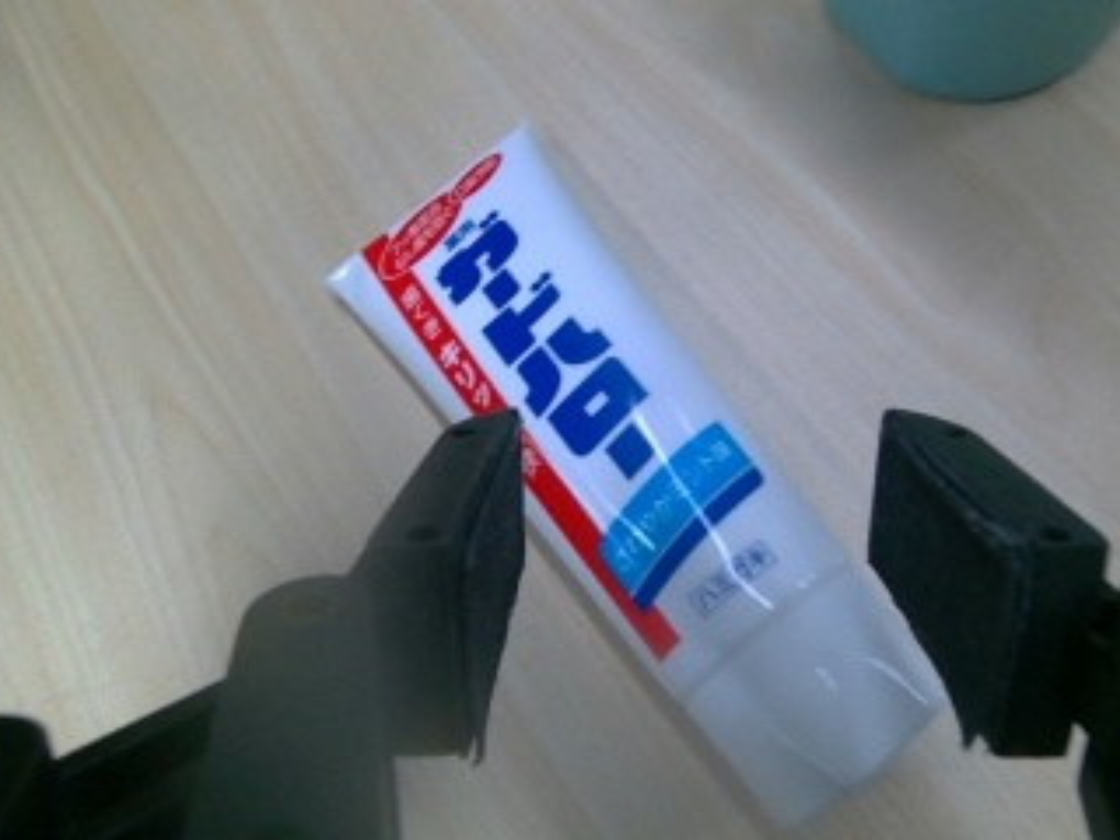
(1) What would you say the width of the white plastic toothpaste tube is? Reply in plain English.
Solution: From the image, the width of the white plastic toothpaste tube is estimated at 40 mm.
